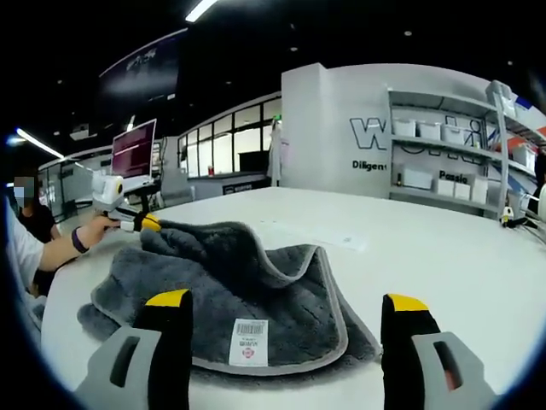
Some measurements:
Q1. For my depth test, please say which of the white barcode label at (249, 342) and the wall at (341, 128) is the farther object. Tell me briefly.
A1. The more distant is the wall.

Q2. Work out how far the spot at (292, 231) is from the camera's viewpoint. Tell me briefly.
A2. The camera is 0.43 m from the spot at (292, 231).

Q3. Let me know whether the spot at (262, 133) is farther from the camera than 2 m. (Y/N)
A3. Y

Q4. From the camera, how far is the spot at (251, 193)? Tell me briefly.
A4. About 0.97 m from the camera.

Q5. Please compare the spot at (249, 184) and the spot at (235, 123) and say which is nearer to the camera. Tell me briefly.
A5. The spot at (249, 184) is closest.

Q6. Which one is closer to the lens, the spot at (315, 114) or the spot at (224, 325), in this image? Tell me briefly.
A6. The nearer one is the spot at (224, 325).

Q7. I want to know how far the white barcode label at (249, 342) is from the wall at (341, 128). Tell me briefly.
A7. It comes to 2.80 m.

